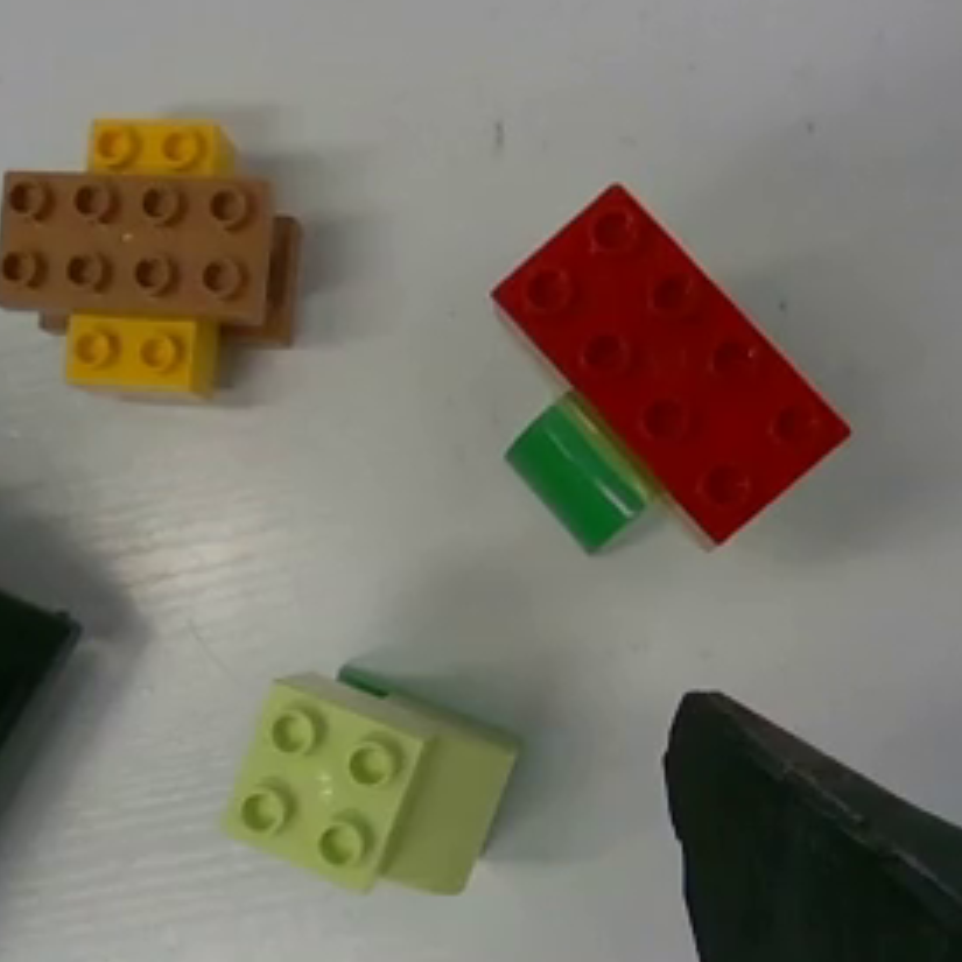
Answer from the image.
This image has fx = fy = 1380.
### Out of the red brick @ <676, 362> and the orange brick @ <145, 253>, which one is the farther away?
orange brick

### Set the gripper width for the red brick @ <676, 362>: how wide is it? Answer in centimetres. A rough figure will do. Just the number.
3

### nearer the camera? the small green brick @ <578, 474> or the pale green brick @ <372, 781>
pale green brick

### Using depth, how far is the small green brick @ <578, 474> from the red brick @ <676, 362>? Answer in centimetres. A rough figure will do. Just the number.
6

